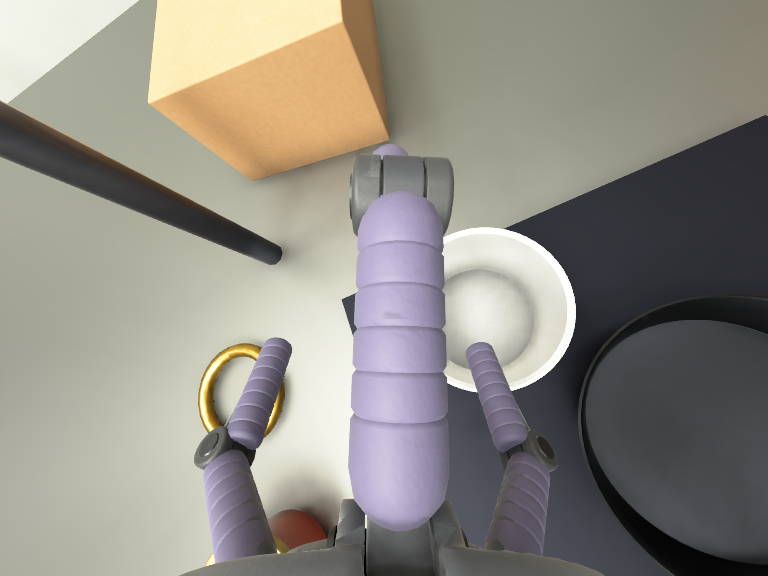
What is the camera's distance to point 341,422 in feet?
1.008

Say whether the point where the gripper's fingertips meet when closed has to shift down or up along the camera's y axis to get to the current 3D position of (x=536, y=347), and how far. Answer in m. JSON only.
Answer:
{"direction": "down", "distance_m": 0.036}

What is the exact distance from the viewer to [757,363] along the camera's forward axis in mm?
200

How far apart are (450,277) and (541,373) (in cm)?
12.5

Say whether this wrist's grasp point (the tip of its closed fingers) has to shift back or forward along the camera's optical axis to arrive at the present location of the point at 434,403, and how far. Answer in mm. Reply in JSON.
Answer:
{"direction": "back", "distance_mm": 93}

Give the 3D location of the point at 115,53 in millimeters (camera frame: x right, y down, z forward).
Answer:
(-522, -456, 571)

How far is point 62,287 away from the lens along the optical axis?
0.481 m

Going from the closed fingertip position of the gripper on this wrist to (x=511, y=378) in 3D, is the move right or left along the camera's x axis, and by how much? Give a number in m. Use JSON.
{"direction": "right", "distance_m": 0.078}

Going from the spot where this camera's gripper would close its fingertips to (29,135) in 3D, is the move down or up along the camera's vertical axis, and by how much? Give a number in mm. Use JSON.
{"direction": "up", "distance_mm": 89}

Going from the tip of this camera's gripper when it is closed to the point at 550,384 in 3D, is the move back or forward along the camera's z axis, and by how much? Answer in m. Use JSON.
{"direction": "forward", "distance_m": 0.105}

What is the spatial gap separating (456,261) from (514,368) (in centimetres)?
8.9

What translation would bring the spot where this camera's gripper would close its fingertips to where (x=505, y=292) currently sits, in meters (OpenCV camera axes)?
(0.106, -0.002, 0.122)

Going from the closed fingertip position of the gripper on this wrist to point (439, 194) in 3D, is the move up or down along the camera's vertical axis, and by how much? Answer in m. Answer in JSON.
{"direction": "up", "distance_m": 0.021}

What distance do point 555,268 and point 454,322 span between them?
10.7 centimetres

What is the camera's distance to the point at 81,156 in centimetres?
17.9

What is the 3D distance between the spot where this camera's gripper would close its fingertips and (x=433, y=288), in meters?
0.090

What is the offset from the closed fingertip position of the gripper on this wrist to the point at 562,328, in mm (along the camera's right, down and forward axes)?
(102, 17, 36)

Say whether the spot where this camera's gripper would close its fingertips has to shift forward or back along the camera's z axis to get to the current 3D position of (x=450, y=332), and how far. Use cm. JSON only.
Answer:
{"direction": "forward", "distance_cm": 12.9}

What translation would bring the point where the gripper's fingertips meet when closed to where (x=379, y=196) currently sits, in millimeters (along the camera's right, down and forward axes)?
(0, -20, -86)

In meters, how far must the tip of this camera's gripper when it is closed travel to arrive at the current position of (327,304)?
0.217
